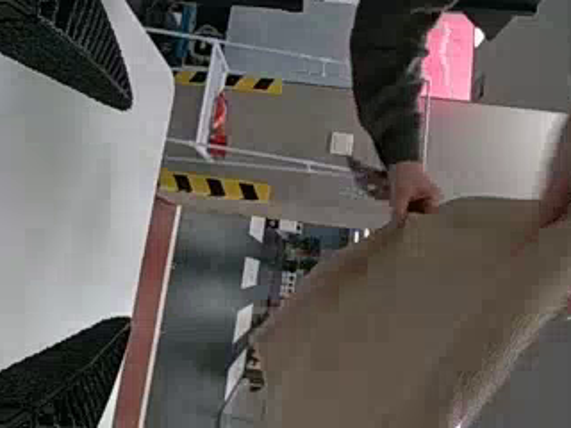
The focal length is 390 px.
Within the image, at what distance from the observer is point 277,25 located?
229.6cm

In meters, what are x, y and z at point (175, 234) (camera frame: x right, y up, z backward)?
(-0.864, -0.162, -3.053)

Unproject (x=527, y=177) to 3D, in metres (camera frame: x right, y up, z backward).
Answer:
(1.306, 0.198, -2.061)

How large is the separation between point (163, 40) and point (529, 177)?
223.8cm

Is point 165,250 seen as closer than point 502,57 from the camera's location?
Yes

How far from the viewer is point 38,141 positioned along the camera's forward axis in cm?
34.8

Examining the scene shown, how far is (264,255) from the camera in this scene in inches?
361.95

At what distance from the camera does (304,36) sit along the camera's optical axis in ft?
7.479

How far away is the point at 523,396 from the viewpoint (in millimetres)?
2710

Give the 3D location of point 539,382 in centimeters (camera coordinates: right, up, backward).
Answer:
(170.4, -113.2, -255.3)

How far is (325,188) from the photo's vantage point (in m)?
2.112

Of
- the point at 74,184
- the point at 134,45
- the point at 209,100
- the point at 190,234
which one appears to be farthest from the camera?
the point at 190,234

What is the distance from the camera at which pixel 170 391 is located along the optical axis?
342.2cm

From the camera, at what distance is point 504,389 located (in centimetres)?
297.7

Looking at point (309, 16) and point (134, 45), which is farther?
point (309, 16)

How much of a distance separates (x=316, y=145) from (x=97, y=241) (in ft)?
5.846

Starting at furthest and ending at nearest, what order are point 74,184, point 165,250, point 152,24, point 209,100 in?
point 165,250 > point 152,24 > point 209,100 > point 74,184

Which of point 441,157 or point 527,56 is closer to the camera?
point 441,157

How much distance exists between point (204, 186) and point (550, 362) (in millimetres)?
2476

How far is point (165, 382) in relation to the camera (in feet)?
10.660

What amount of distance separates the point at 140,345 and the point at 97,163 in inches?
98.23

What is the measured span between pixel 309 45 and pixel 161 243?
1682 millimetres

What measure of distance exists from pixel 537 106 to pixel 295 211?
219.0 centimetres
